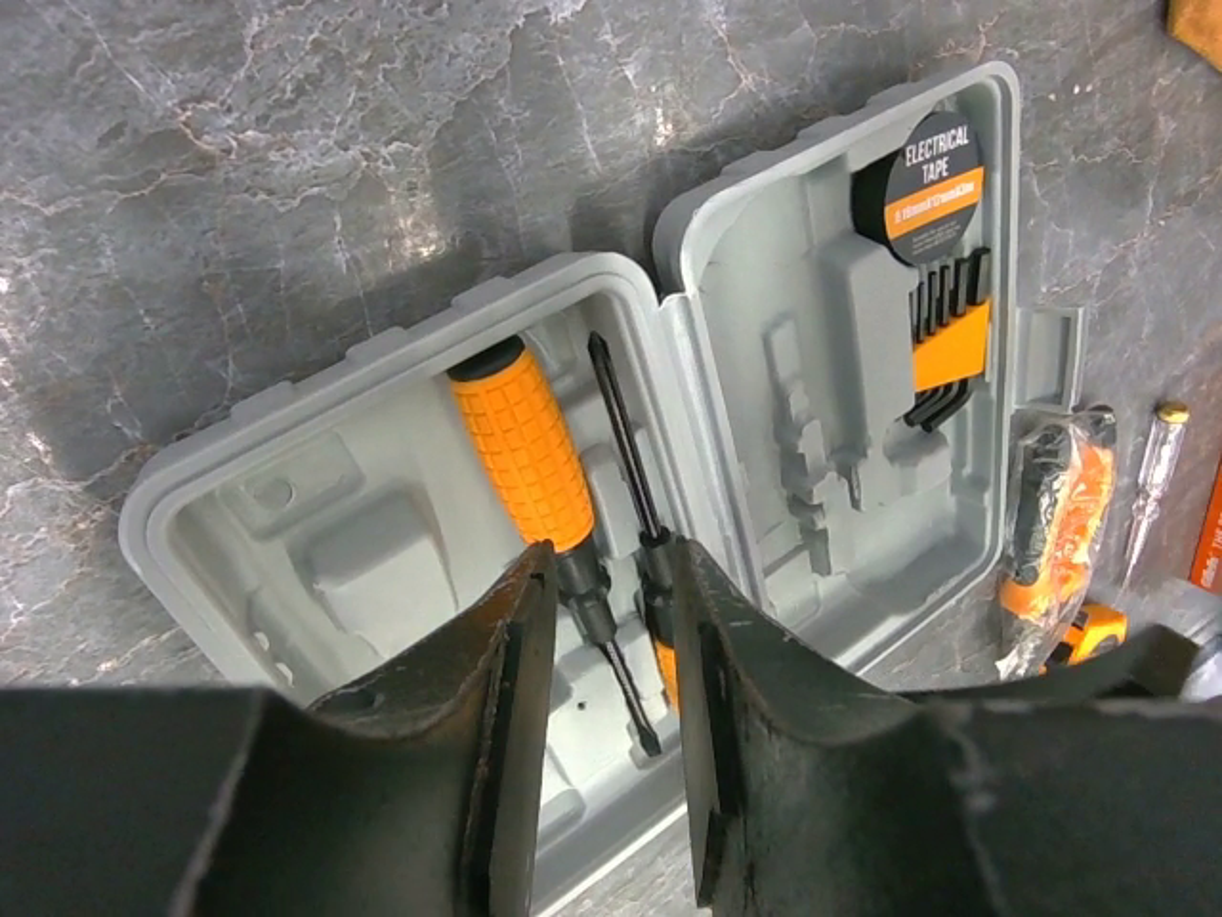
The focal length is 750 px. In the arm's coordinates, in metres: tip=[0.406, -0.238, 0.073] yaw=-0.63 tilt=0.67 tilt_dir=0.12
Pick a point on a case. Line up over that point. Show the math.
Case: at (316, 530)
Going straight down, the gripper lands at: (533, 486)
Error right in the image ≈ -0.048 m
Error up in the image ≈ -0.009 m
Image right, in the arm's axes = (cos(yaw), sin(yaw)) = (cos(-0.63), sin(-0.63)) = (0.808, -0.589)
Image up, in the arm's axes = (-sin(yaw), cos(yaw)) = (0.589, 0.808)
Move = error right · image right + error up · image up = -0.048 · (0.808, -0.589) + (-0.009) · (0.589, 0.808) = (-0.044, 0.021) m
Goal = tip + move = (0.406, -0.238) + (-0.044, 0.021) = (0.362, -0.217) m
Distance to move = √((-0.044)² + 0.021²) = 0.049 m
Lined up before the move (within 0.02 m)? 0.049 ≥ 0.02, so no
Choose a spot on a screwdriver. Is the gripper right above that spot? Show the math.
Screwdriver: at (506, 402)
Going straight down, the gripper lands at: (533, 486)
Error right in the image ≈ -0.005 m
Error up in the image ≈ 0.022 m
Image right, in the arm's axes = (cos(yaw), sin(yaw)) = (cos(-0.63), sin(-0.63)) = (0.808, -0.589)
Image up, in the arm's axes = (-sin(yaw), cos(yaw)) = (0.589, 0.808)
Move = error right · image right + error up · image up = -0.005 · (0.808, -0.589) + 0.022 · (0.589, 0.808) = (0.009, 0.021) m
Goal = tip + move = (0.406, -0.238) + (0.009, 0.021) = (0.415, -0.217) m
Distance to move = √(0.009² + 0.021²) = 0.023 m
Lined up (within 0.02 m)? 0.023 ≥ 0.02, so no
